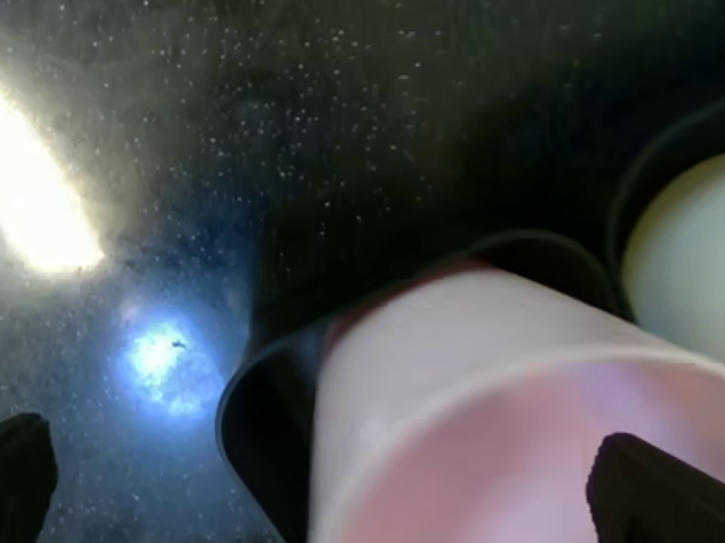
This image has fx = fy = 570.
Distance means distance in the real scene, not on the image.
point <675, 30> / point <184, 426> distance:
17.6 cm
point <159, 351> / point <701, 74> distance:
17.0 cm
point <62, 37> / point <607, 187> distance:
15.2 cm
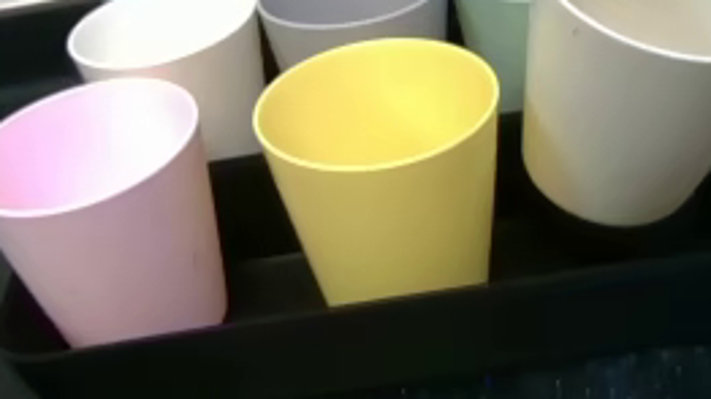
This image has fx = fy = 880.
the black tray at <394, 327> / point <465, 272> distance:
3.2 cm
point <693, 340> / the pink cup at <99, 204> distance:
19.3 cm
the cream cup at <668, 80> / point <245, 378> distance:
15.8 cm
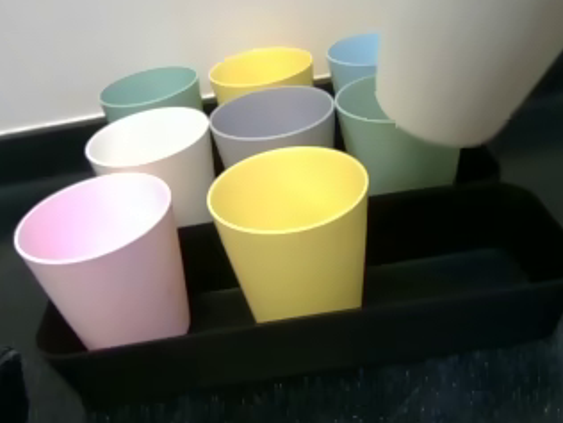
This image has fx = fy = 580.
point <32, 170> / point <29, 6> distance:
14.4 cm
point <375, 295> / point <239, 11> distance:
28.1 cm
point <134, 181> / point <155, 113> distance:
8.8 cm
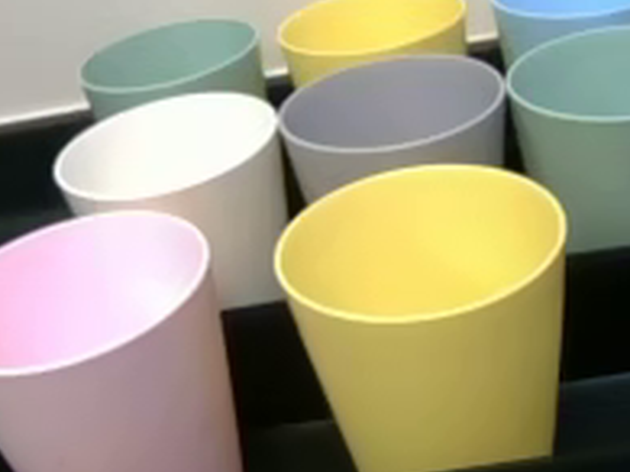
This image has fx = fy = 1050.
point <512, 328> / the pink cup at <98, 376> distance:
10.3 cm
point <279, 179> / point <263, 457> distance:
9.5 cm
point <163, 444> / point <466, 198> distance:
11.1 cm
